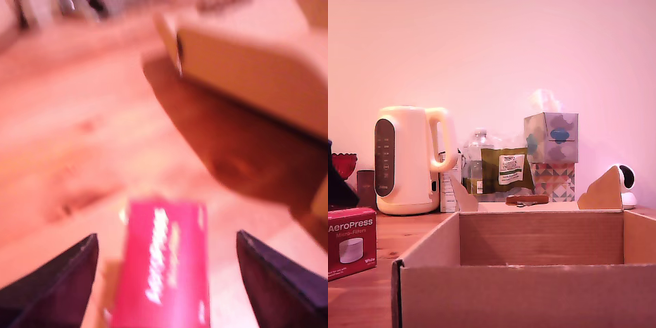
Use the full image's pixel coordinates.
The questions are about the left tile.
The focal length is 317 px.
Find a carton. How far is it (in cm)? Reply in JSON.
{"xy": [162, 270], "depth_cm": 13.7}
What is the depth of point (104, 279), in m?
0.204
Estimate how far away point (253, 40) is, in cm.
21.7
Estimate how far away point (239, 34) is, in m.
0.229
